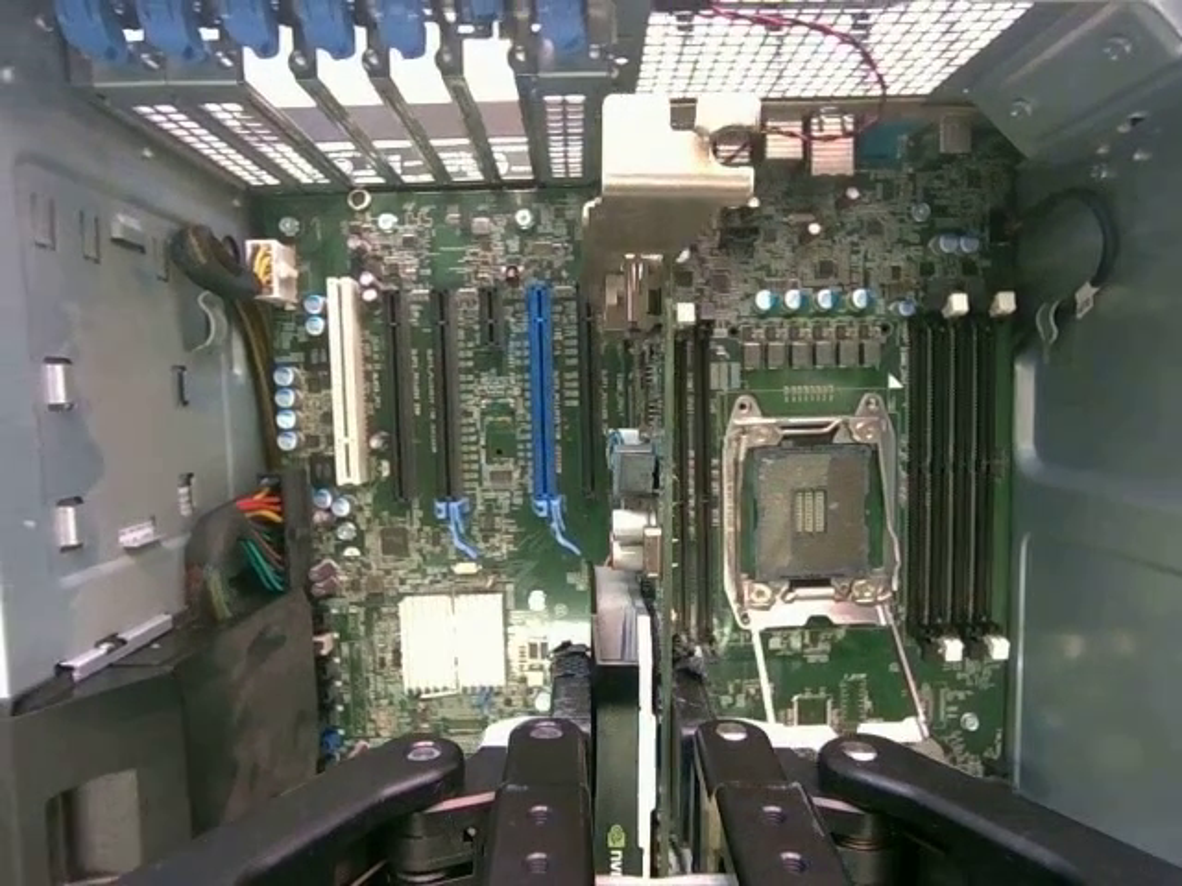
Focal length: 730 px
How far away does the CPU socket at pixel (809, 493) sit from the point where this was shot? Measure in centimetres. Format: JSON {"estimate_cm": 31.9}
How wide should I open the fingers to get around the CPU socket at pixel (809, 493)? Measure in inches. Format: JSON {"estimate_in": 3.0}
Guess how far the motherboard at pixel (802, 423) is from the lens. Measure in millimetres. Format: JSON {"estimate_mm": 315}
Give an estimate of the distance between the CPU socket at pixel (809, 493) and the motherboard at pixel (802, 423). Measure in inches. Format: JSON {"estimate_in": 1.2}
